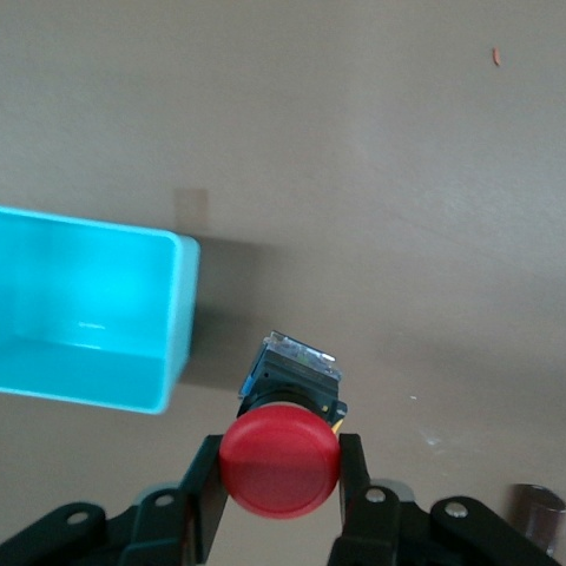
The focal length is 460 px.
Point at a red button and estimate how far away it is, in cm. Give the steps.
Position in the image: (277, 453)
Opposite edges: (279, 406), (279, 518)
Size in pixels = 518 - 406 = 112 px
Physical size: about 3.8 cm
Depth = focal length * physical size / size in pixels = 460 * 3.8 / 112 = 15.6 cm
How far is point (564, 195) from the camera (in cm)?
31.7
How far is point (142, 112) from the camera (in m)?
0.31
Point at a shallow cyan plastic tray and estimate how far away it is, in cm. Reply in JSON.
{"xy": [54, 307], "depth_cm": 33.9}
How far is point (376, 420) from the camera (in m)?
0.35
